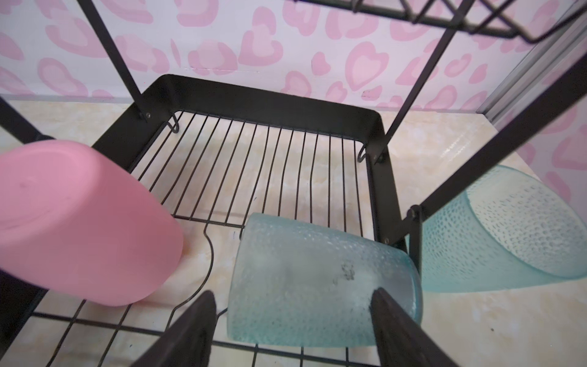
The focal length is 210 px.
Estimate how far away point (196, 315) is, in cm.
7.7
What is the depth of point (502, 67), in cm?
36.8
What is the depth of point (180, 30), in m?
0.290
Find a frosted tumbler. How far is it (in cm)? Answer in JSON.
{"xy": [471, 240], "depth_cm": 13.6}
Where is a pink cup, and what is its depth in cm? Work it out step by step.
Pixel: (92, 240)
Edges: (65, 292), (104, 156)
Apparent size = √((104 - 65)² + (292 - 156)²) = 141 px
Real size ≈ 8.8 cm
Depth = focal length × real size / apparent size = 210 × 8.8 / 141 = 13.1 cm
